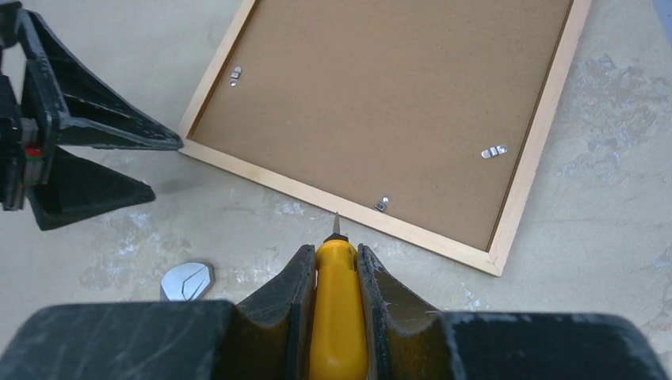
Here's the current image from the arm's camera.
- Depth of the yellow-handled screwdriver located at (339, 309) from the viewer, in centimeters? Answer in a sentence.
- From where the picture was taken, the yellow-handled screwdriver located at (339, 309) is about 10.1 centimeters away.
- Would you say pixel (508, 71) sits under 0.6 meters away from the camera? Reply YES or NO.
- YES
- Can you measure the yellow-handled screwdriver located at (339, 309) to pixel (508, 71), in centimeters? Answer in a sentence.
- The distance from the yellow-handled screwdriver located at (339, 309) to pixel (508, 71) is 30.7 centimeters.
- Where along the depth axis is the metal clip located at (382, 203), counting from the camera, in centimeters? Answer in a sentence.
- The distance between the lens and the metal clip located at (382, 203) is 31.3 centimeters.
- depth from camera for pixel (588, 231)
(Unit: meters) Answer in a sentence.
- From the lens, pixel (588, 231) is about 0.287 meters away.
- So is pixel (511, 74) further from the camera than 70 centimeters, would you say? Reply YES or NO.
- NO
